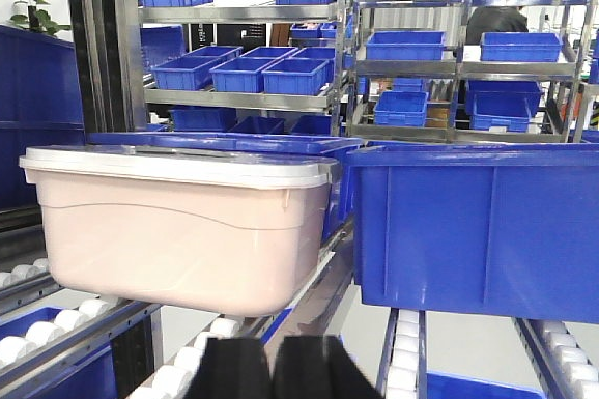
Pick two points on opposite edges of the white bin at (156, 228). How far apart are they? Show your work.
Actual size ~ 28.9 cm
Opposite edges: (42, 220), (320, 240)
Apparent size = sqrt((320 - 42)**2 + (240 - 220)**2) = 279 px
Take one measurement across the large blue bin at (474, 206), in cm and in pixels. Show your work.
Actual size ~ 16.6 cm
Opposite edges: (474, 149), (474, 313)
Apparent size = 313 - 149 = 164 px
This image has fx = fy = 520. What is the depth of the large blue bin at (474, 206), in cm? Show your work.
Distance from the camera = focal length * actual size / apparent size = 520 * 16.6 / 164 = 52.6 cm
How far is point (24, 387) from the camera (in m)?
0.416
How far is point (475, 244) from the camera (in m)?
0.513
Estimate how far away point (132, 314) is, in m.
0.549
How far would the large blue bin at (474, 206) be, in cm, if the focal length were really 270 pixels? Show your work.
Distance from the camera = focal length * actual size / apparent size = 270 * 16.6 / 164 = 27.3 cm
